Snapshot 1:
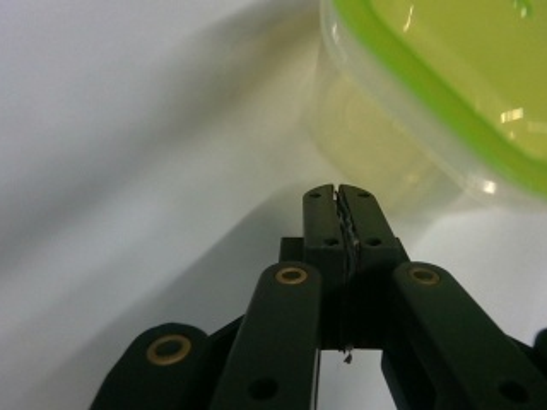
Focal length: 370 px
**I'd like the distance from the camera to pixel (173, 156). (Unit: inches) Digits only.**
4.6

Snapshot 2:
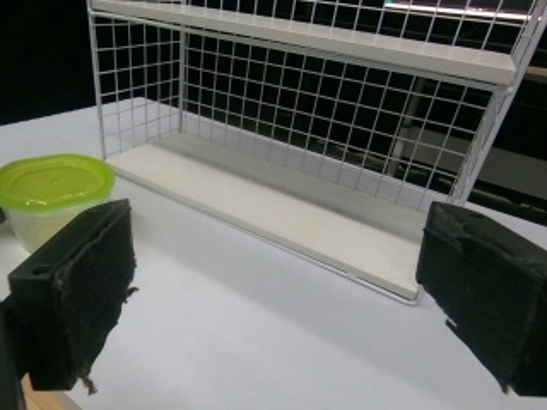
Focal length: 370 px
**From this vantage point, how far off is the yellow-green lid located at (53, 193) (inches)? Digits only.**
12.4

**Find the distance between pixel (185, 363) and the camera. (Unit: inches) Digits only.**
9.8

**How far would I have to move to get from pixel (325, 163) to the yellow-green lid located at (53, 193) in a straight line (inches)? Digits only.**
14.3

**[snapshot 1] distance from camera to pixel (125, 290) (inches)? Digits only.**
4.0

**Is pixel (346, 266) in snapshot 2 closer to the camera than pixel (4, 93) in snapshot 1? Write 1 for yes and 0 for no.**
0

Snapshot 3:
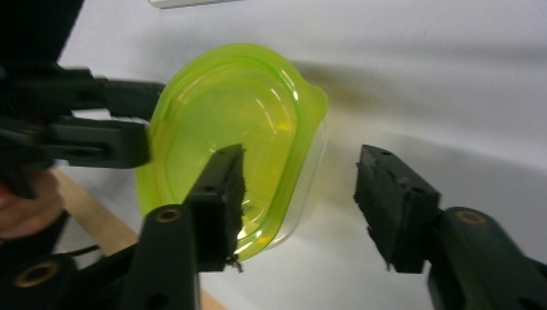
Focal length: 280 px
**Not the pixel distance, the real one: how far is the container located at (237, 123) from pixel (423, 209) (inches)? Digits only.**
3.4

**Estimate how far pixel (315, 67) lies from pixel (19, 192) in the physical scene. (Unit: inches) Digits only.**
7.5

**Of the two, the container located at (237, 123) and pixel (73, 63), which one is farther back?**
pixel (73, 63)

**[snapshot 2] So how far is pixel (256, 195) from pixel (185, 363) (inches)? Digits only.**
8.9

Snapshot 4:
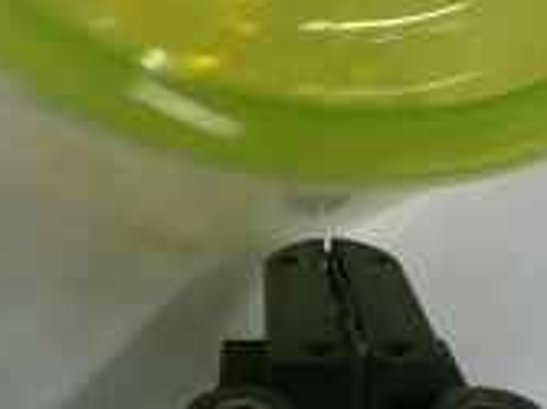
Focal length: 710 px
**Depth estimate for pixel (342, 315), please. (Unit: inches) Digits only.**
3.5

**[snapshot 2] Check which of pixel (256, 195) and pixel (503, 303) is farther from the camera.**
pixel (256, 195)

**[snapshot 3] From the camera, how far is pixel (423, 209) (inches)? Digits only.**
2.8

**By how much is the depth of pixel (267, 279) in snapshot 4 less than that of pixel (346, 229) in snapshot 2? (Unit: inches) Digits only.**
12.0

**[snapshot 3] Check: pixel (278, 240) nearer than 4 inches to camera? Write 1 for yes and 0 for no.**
0

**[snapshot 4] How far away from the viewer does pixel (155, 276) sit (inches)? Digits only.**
4.0

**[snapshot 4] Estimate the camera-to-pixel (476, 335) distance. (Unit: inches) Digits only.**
5.0

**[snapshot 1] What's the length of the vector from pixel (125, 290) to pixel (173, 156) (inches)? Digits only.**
1.6

